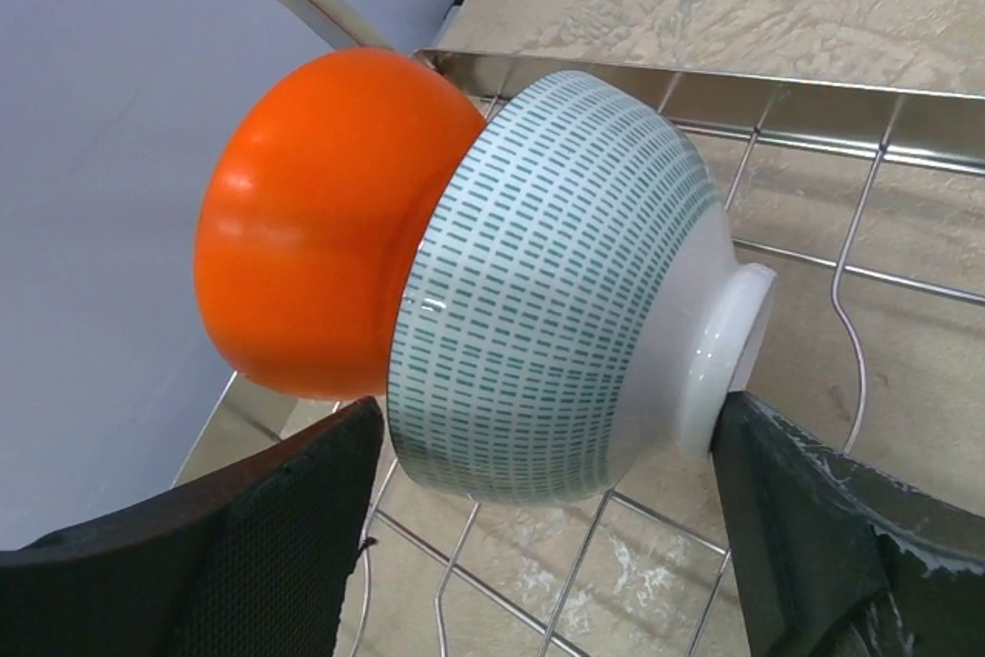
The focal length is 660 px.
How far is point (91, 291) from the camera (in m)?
0.326
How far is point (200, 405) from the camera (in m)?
0.382
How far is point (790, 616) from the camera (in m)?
0.098
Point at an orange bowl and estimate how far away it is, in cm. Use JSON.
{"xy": [314, 243], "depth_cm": 16.3}
